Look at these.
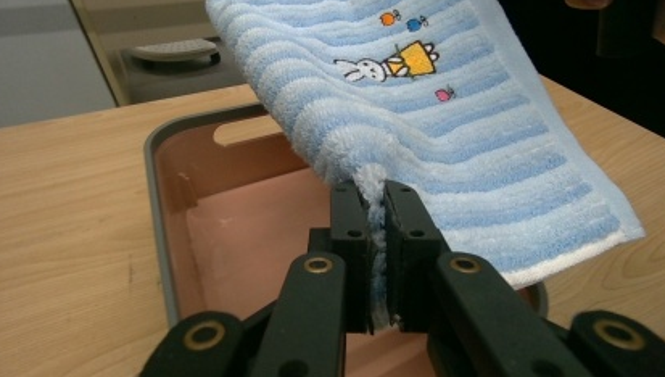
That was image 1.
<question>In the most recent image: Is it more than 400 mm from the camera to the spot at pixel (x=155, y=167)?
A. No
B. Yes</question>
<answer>A</answer>
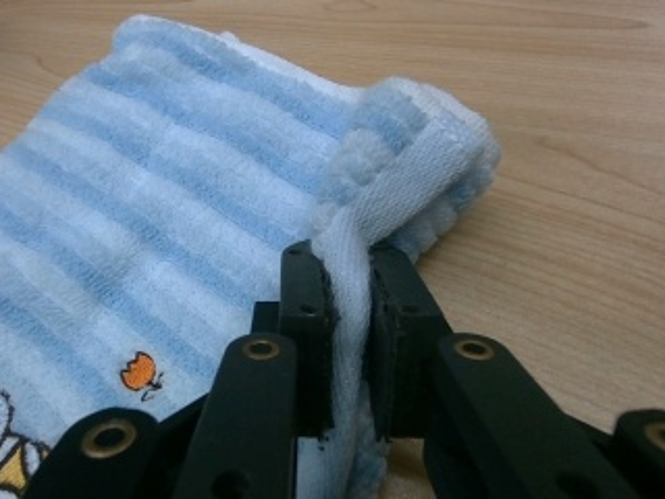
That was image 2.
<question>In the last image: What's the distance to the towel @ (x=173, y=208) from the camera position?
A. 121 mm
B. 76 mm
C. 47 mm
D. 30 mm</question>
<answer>A</answer>
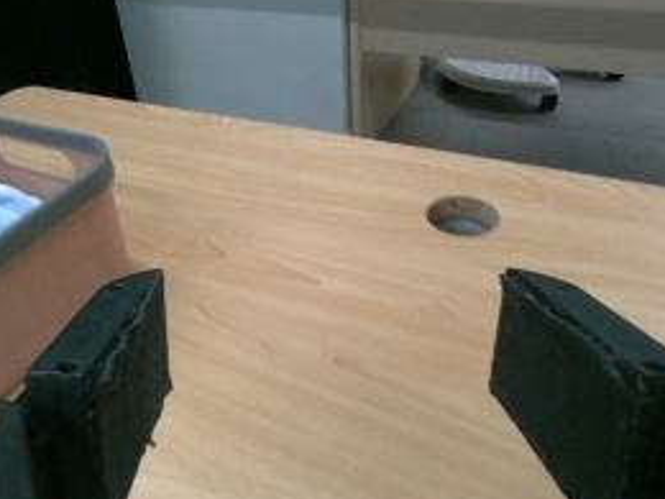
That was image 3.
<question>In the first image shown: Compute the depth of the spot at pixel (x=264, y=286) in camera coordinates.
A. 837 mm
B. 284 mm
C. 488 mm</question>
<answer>B</answer>
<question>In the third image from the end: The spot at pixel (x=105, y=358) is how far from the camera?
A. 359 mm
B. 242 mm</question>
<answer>B</answer>
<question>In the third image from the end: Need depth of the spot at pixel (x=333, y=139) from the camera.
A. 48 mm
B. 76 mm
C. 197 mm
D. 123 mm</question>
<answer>D</answer>
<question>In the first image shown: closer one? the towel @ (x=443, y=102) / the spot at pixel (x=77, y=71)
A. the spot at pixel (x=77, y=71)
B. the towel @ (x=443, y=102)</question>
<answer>B</answer>
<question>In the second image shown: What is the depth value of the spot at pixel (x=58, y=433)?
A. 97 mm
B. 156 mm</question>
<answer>A</answer>
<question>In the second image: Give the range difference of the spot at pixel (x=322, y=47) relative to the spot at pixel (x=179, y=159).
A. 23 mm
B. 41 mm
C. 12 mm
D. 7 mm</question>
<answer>B</answer>
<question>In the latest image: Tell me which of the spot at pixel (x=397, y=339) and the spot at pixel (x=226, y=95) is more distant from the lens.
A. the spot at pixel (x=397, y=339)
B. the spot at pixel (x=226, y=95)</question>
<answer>B</answer>
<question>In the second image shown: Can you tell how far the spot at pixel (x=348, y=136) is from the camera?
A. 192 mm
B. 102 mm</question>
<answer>B</answer>
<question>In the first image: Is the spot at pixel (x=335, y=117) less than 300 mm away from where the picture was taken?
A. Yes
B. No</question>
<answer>A</answer>
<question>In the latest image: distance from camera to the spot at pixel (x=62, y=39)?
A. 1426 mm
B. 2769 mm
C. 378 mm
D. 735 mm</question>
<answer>A</answer>
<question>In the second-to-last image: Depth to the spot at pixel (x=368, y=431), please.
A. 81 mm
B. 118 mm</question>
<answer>A</answer>
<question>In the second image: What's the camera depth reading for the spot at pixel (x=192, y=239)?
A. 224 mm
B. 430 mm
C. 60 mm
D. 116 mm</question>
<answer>D</answer>
